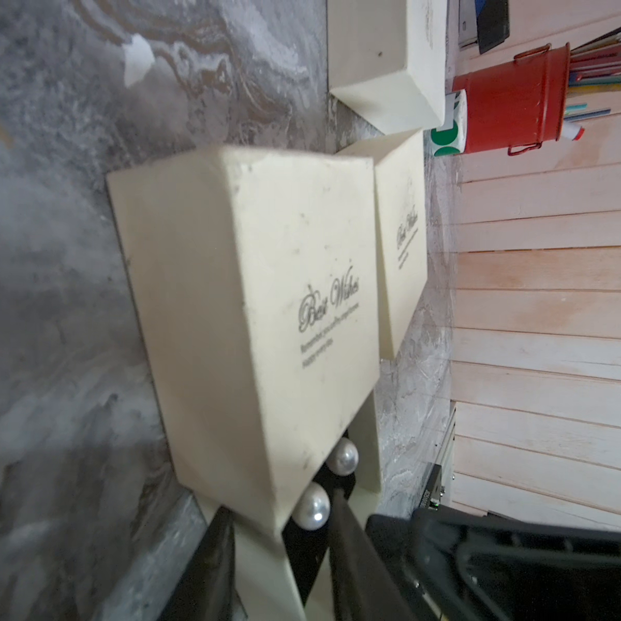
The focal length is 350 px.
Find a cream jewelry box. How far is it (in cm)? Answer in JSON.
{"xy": [253, 322], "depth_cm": 6.8}
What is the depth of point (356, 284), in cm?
10.9
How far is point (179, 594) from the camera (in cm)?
6.5
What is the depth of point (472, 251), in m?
0.636
